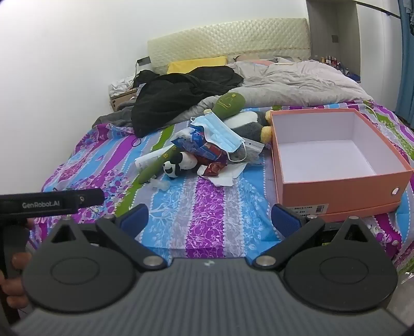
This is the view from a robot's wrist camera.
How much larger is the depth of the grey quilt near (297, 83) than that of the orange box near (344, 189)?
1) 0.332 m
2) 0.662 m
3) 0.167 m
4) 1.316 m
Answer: 2) 0.662 m
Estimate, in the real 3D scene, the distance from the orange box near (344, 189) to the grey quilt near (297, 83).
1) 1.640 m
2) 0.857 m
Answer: 2) 0.857 m
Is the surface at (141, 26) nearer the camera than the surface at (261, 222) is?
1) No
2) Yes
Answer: 1) No
